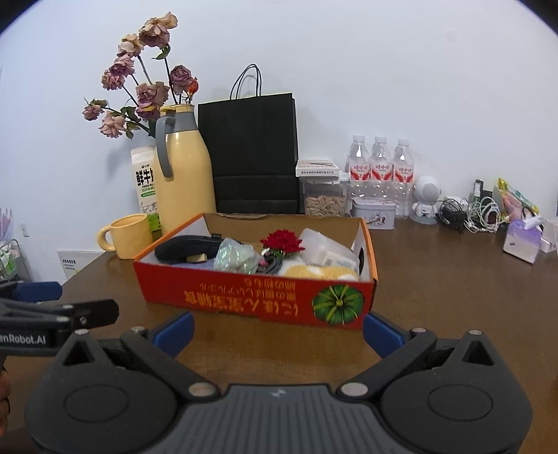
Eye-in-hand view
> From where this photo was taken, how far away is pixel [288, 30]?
53.1 cm
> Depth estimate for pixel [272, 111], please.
54.4 cm
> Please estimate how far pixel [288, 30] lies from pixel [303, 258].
65.2 cm
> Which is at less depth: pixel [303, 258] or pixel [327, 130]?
pixel [303, 258]
